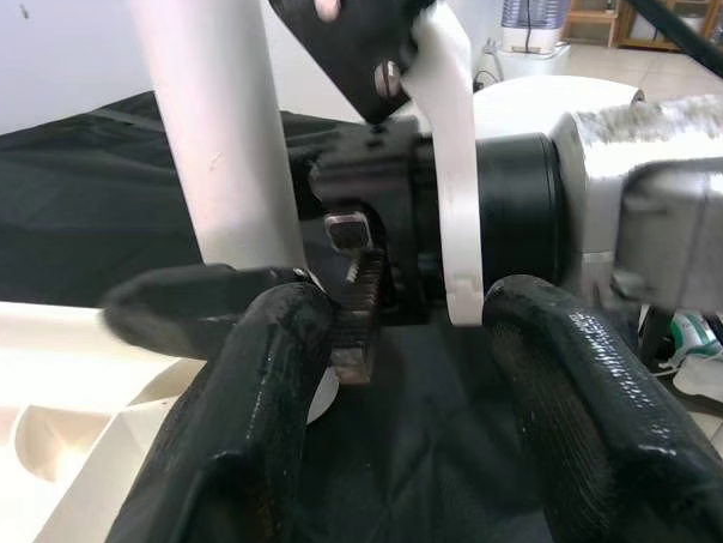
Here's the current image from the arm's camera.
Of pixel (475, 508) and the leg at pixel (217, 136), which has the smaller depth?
The leg at pixel (217, 136).
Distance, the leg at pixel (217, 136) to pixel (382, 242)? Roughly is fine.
2 in.
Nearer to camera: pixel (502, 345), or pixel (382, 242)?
Pixel (502, 345).
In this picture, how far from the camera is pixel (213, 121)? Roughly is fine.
5 in.
